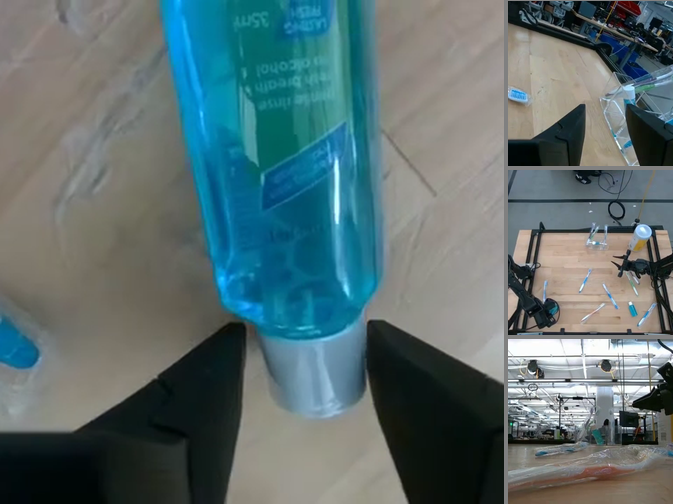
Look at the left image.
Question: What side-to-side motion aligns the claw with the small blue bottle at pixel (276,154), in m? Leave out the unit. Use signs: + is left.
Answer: +0.007

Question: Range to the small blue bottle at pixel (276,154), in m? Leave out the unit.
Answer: 0.071

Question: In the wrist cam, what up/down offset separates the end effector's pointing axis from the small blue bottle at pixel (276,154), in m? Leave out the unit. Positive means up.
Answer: +0.046

